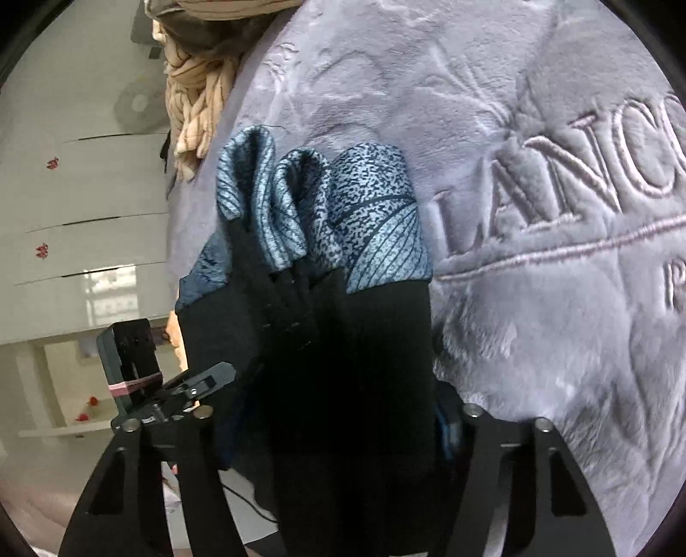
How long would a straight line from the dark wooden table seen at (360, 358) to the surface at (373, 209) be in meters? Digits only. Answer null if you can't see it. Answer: null
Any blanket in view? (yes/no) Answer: yes
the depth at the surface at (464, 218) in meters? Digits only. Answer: 0.079
